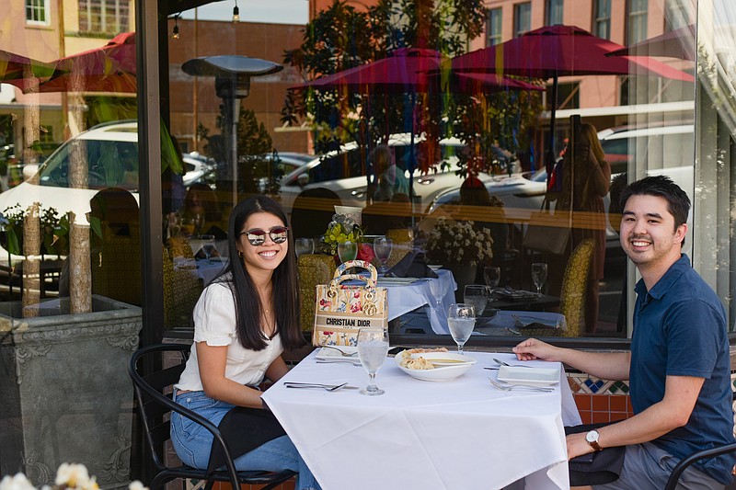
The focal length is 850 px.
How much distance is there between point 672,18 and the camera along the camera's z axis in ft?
12.3

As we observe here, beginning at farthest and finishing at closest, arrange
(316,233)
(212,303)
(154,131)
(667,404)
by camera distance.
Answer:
1. (316,233)
2. (154,131)
3. (212,303)
4. (667,404)

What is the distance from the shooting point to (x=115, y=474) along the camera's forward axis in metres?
3.39

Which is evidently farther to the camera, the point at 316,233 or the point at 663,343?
the point at 316,233

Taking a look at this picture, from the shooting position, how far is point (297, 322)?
2.82 metres

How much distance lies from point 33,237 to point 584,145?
5561 millimetres

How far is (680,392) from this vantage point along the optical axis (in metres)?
2.18

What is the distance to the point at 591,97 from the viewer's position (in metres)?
12.6

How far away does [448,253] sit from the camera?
16.1 ft

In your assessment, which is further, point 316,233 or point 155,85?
point 316,233

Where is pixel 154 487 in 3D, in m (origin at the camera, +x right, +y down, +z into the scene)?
(-0.66, 0.75, 2.63)

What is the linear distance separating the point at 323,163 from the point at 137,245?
6.22 meters

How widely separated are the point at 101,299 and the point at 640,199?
2.16 meters

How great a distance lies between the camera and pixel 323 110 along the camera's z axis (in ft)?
30.0

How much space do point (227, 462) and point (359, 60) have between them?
6.78 metres

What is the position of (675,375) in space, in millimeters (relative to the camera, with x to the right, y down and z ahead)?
(785, 333, 2180)

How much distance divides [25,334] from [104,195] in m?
0.71

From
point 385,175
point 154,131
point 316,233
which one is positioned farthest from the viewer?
point 385,175

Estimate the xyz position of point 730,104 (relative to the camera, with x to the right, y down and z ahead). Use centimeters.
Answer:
(155, -60, 364)

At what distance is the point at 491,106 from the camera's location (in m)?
8.83

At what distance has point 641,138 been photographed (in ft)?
12.8

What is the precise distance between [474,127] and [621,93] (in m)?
1.84

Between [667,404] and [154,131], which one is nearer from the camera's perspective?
[667,404]
